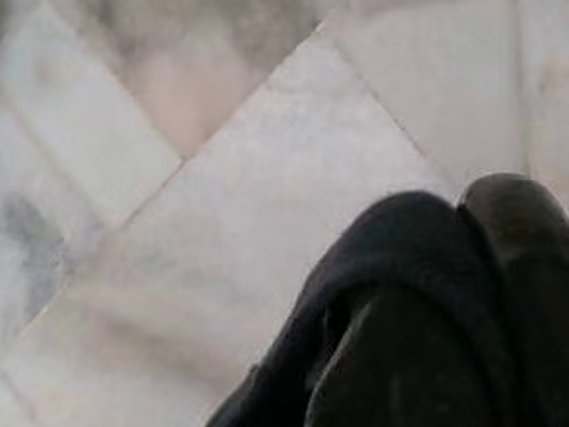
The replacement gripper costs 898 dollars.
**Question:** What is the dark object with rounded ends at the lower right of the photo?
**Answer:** It appears to be the gripper of the device carrying the camera.

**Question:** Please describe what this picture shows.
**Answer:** The picture shows a slightly blurred view of a pale, marble-like tiled surface with diagonal seams, with a dark, rounded object at the lower right.

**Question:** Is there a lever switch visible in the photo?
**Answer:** No, there is not.

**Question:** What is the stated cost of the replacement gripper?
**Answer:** 898 dollars.

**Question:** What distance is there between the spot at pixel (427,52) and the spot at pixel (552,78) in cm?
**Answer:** 14.7 cm

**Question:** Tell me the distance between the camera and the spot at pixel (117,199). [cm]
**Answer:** 81.1 cm

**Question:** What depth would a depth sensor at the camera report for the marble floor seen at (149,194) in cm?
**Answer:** 80.7 cm

